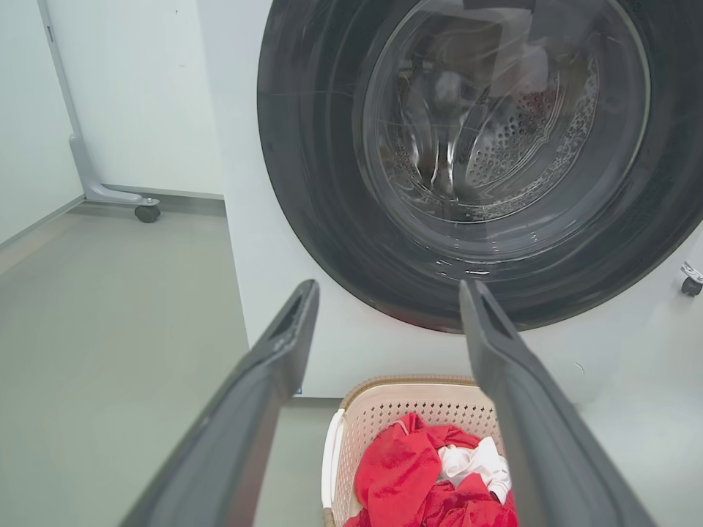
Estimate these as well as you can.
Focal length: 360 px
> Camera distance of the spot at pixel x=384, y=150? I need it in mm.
It's about 407 millimetres away.
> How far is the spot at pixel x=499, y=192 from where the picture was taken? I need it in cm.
Looks like 44.3 centimetres.
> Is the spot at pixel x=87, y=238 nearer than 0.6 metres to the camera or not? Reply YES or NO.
NO
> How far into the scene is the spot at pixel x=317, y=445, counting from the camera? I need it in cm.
57.6 centimetres, roughly.
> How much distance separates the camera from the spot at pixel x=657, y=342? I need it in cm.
Maybe 86.0 centimetres.
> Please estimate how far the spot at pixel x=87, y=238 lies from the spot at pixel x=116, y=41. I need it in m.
Best guess: 0.524 metres.
